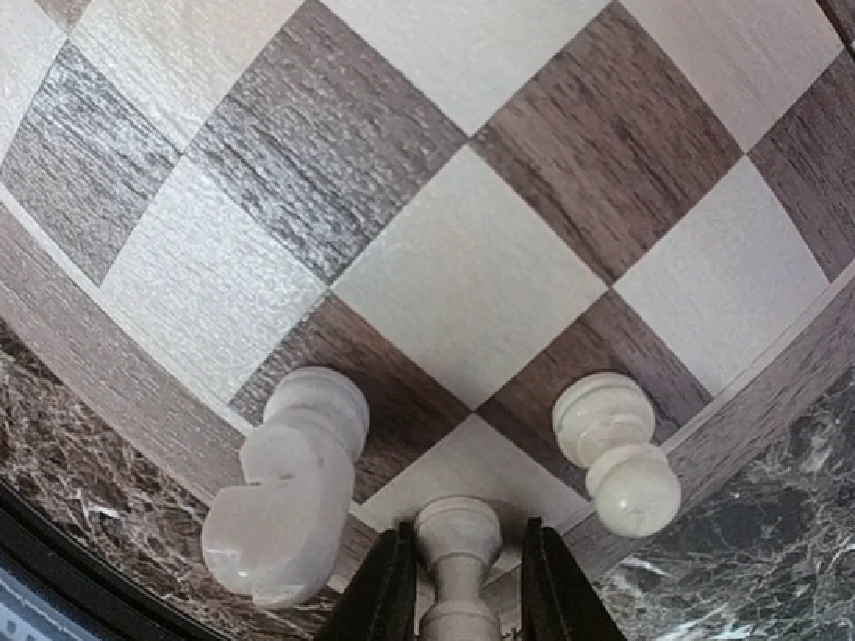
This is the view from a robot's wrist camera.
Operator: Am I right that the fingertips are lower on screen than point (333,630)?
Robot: No.
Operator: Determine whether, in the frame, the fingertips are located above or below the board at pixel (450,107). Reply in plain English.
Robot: In the frame, the fingertips are below the board at pixel (450,107).
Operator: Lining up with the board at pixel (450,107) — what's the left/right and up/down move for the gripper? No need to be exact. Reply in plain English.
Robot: Shift 0 inches left and 3 inches up.
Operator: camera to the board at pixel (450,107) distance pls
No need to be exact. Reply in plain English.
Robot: Its depth is about 3 inches.
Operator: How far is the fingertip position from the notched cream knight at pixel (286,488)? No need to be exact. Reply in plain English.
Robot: About 2 inches straight-line.
